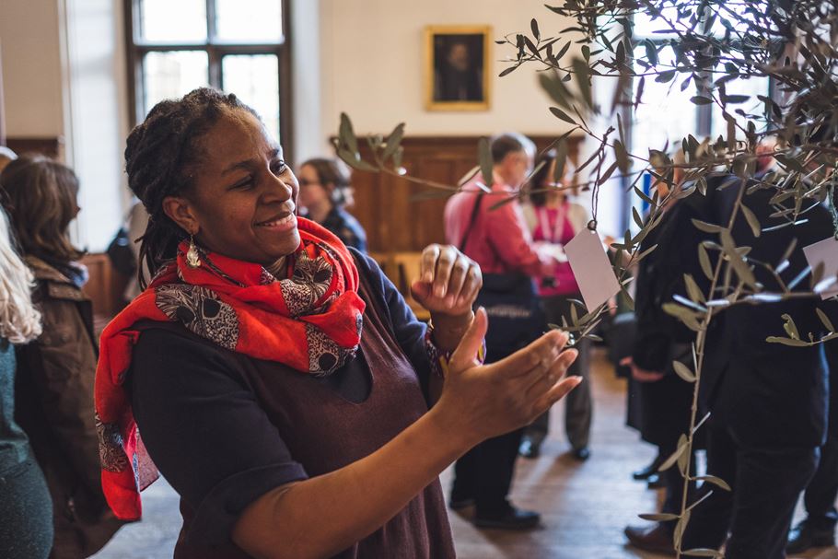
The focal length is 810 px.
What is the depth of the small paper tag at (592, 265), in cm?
99.3
